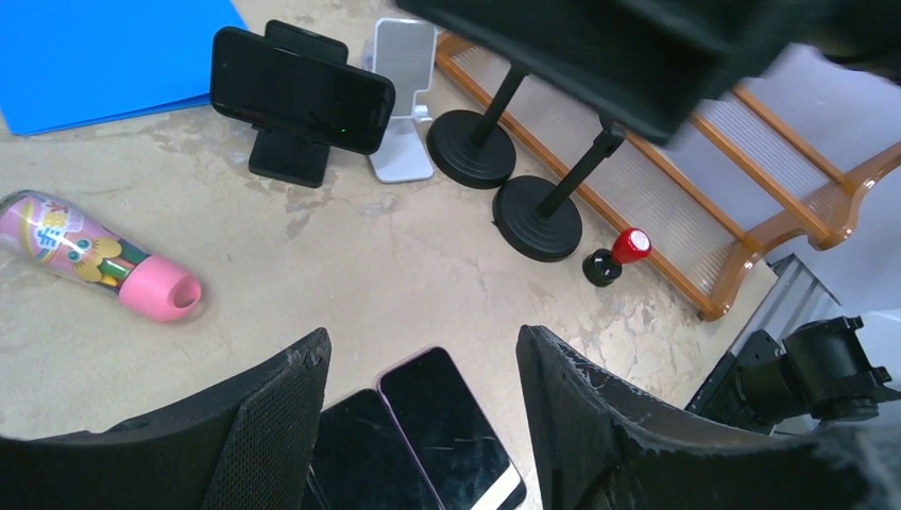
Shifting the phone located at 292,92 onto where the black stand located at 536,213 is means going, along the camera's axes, 9.1 inches to the right, 3.5 inches down and 5.2 inches forward.
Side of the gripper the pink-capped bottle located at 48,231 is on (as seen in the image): left
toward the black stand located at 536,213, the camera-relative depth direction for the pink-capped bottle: farther
